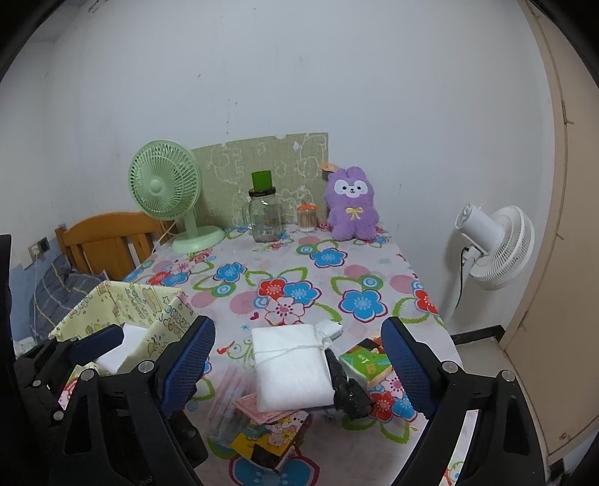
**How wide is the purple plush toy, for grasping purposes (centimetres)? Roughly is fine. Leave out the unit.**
12

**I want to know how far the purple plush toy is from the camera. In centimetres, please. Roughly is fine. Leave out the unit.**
58

